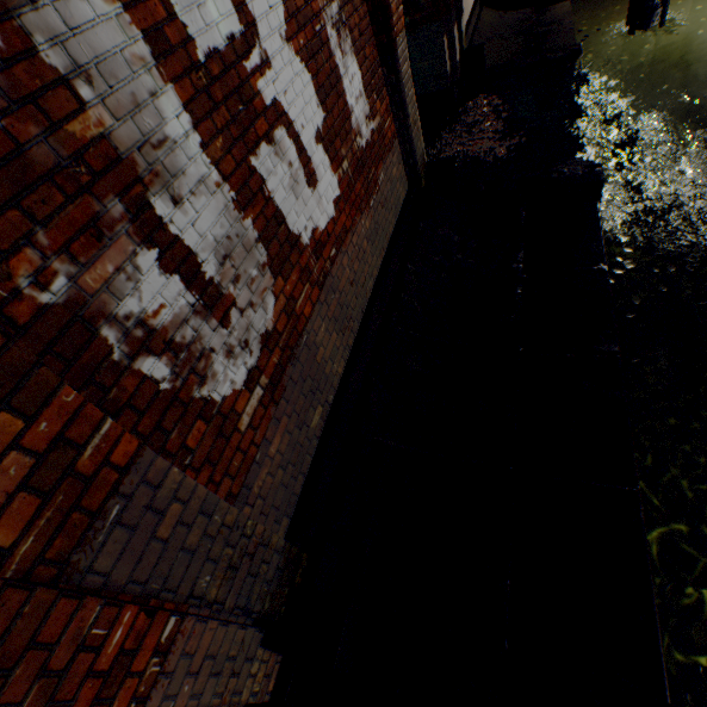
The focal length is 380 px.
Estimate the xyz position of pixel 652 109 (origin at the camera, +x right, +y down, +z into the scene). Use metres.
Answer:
(11.37, -9.25, 14.53)

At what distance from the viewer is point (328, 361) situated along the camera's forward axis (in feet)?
10.6

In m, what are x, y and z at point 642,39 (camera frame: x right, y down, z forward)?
(7.84, -8.50, 10.44)

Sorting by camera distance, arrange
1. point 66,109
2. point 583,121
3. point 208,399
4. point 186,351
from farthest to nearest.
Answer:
point 583,121
point 208,399
point 186,351
point 66,109

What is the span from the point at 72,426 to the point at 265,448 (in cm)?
134

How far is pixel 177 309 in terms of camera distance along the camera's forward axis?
1836 mm

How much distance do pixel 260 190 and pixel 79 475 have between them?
184 cm

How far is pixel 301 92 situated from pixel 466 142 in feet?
18.8

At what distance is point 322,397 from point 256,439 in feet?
2.78

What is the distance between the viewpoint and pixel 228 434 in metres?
2.15

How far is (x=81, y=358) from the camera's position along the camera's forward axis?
57.1 inches

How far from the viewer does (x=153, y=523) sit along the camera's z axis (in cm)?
150

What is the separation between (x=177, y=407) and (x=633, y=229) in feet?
44.6

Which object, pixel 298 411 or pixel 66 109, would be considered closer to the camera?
pixel 66 109

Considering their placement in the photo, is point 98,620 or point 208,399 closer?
point 98,620

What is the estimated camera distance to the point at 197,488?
66.9 inches

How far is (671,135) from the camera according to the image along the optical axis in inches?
510

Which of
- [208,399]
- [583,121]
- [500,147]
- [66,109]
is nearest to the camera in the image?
[66,109]

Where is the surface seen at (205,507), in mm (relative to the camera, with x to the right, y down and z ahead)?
(-678, 709, 1747)

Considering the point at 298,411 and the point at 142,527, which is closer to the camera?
the point at 142,527

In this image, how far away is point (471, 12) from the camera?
9729 mm

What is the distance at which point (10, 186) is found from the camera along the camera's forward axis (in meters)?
1.26

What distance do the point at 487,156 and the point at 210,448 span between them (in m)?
7.01
